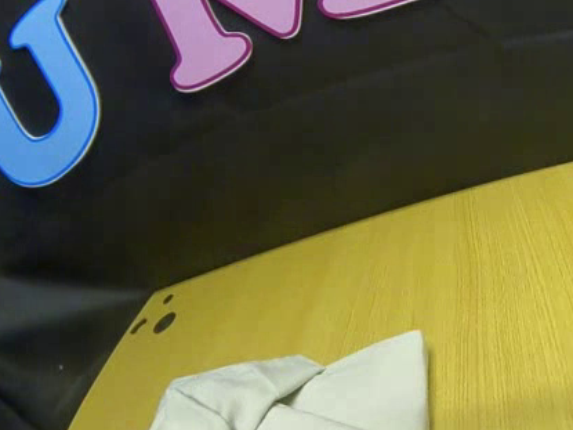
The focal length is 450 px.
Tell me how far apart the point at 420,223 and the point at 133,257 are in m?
0.540

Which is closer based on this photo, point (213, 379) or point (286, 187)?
point (213, 379)

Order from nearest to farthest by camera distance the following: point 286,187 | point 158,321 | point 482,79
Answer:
point 482,79
point 286,187
point 158,321

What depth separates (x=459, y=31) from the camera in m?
0.464

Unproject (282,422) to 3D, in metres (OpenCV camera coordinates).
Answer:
(-0.015, 0.183, 0.321)

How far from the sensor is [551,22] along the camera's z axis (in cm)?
42.2

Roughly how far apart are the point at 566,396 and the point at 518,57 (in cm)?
44.6

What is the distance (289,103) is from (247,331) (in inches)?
13.66

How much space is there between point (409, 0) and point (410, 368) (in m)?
0.450

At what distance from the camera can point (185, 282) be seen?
35.15 inches

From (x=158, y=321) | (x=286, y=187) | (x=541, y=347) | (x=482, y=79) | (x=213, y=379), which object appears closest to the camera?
(x=541, y=347)

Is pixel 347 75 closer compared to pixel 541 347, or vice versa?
pixel 541 347

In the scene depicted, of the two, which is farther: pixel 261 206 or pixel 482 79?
pixel 261 206

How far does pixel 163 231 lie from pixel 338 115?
38.3 centimetres

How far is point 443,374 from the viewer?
334 mm

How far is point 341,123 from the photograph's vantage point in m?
0.585

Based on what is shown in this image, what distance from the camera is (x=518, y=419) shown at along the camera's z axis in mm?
250

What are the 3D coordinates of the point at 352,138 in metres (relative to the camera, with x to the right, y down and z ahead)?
(0.085, -0.118, 0.596)

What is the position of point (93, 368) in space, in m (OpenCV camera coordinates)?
(-0.465, 0.340, 0.874)

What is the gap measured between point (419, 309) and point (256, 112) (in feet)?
1.194

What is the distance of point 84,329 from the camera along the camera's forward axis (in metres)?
0.864

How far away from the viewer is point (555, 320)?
31.1 centimetres

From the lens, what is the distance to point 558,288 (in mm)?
341
